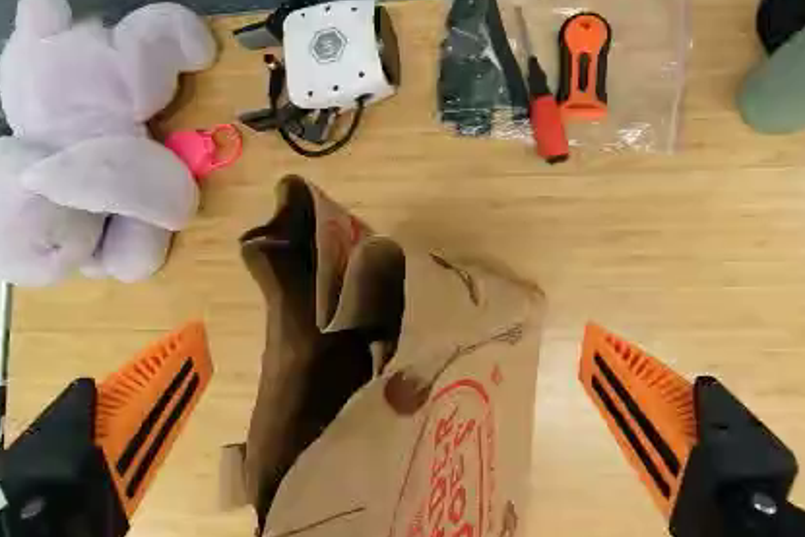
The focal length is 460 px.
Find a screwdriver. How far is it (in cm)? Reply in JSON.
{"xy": [544, 111], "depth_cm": 44.8}
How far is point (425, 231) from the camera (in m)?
0.47
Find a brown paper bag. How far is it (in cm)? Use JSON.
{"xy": [385, 473], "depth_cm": 20.0}
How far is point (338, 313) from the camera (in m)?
0.14
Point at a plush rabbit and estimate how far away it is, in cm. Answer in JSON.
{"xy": [74, 192], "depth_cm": 36.2}
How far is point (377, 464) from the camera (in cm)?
19.3
